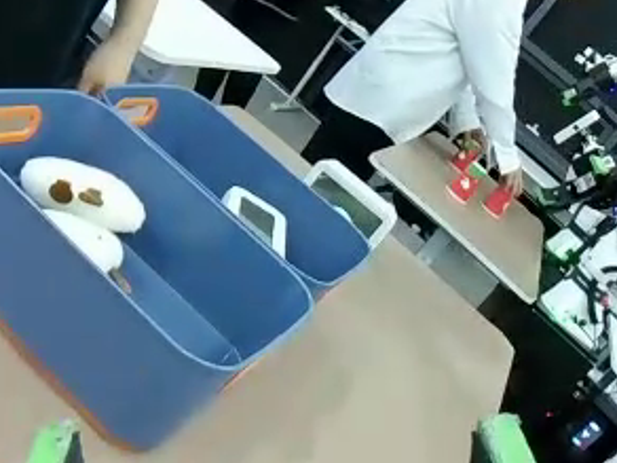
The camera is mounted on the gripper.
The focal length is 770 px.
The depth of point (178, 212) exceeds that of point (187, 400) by 18.5 centimetres.
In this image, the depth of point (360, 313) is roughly 87.8 centimetres.
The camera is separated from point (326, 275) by 81.5 centimetres.
